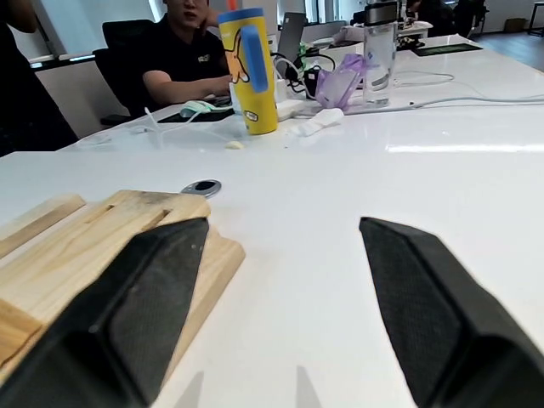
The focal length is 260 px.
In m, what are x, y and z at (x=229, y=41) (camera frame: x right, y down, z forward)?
(-0.080, -0.306, 0.450)

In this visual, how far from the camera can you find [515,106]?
43.5 cm

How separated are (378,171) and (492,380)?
30.3cm

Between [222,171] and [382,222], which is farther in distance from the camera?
[222,171]

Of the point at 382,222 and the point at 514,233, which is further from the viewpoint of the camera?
the point at 514,233

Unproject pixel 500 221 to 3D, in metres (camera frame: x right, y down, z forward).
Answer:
(0.190, 0.004, 0.218)

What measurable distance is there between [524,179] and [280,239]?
25.8 cm

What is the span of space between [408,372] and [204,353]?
0.132 m

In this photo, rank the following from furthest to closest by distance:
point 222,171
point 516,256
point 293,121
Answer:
point 293,121 → point 222,171 → point 516,256

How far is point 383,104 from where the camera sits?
1.819 ft

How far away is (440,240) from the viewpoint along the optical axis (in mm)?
70

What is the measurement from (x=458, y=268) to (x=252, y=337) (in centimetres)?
13.7

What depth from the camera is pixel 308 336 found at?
0.161m

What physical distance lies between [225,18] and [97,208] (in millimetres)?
368

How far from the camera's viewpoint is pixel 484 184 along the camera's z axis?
266 millimetres

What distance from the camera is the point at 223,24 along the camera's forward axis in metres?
0.438

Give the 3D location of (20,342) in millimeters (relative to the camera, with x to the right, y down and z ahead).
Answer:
(-158, 78, 157)

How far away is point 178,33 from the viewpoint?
116.3 cm

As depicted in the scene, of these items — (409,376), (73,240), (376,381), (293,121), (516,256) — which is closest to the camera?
(409,376)

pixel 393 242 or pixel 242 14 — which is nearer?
pixel 393 242

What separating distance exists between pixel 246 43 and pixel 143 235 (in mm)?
465

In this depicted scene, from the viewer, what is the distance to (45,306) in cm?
18.6

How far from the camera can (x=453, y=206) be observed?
0.244 m
